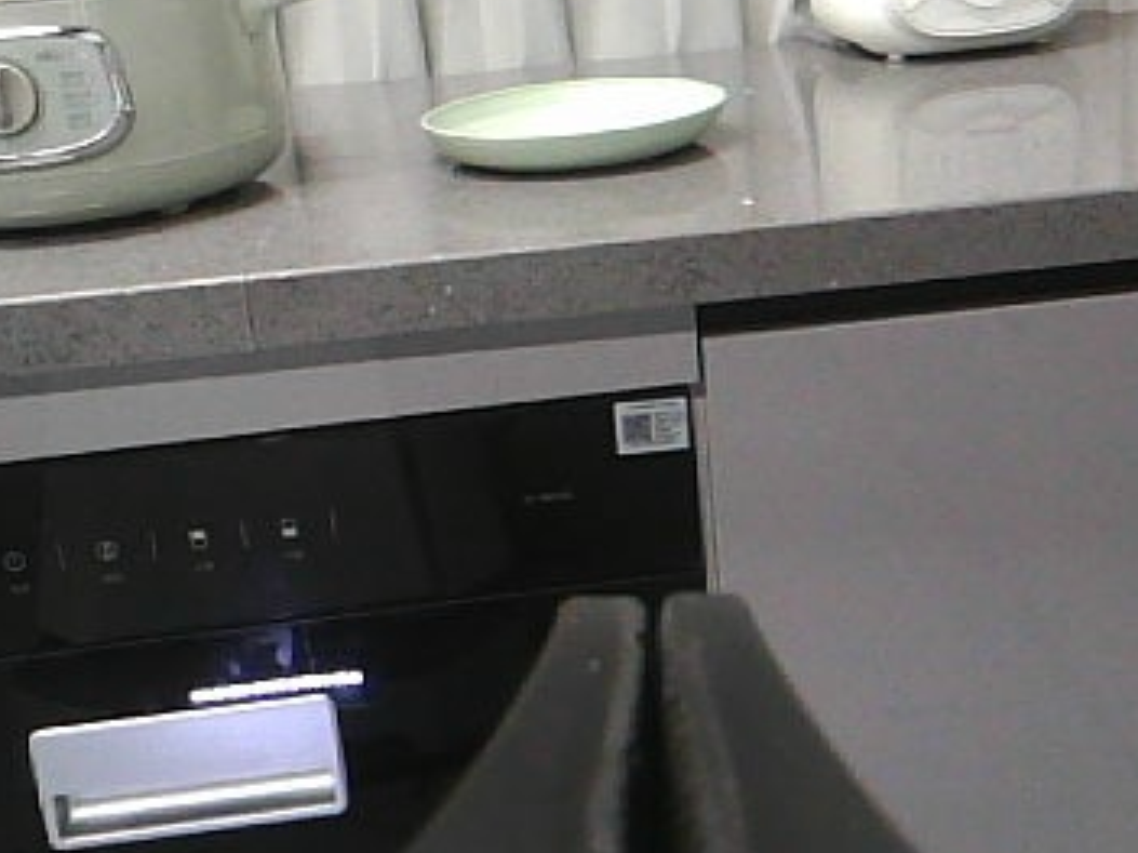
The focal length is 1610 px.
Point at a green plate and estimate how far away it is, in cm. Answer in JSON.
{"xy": [500, 128], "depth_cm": 103.5}
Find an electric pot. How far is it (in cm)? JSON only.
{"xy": [111, 102], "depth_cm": 88.8}
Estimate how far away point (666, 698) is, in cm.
8.0
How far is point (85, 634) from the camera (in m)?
0.881
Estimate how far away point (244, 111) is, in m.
0.949
